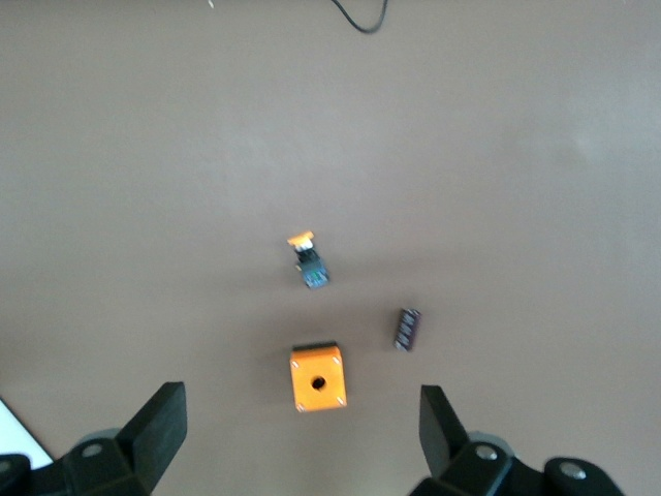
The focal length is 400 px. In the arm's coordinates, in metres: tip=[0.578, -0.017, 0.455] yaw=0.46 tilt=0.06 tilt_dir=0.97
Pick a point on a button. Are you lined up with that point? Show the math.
Button: at (309, 259)
Going straight down, the gripper lands at: (306, 265)
Offset right in the image ≈ 0.004 m
Offset up in the image ≈ 0.008 m
Image right, in the arm's axes = (cos(yaw), sin(yaw)) = (cos(0.46), sin(0.46)) = (0.896, 0.444)
Image up, in the arm's axes = (-sin(yaw), cos(yaw)) = (-0.444, 0.896)
Move = offset right × image right + offset up × image up = 0.004 × (0.896, 0.444) + 0.008 × (-0.444, 0.896) = (0.000, 0.009) m
Goal = tip + move = (0.578, -0.017) + (0.000, 0.009) = (0.578, -0.008) m
Distance to move = √(0.000² + 0.009²) = 0.009 m
Lined up (within 0.02 m)? 0.009 < 0.02, so yes
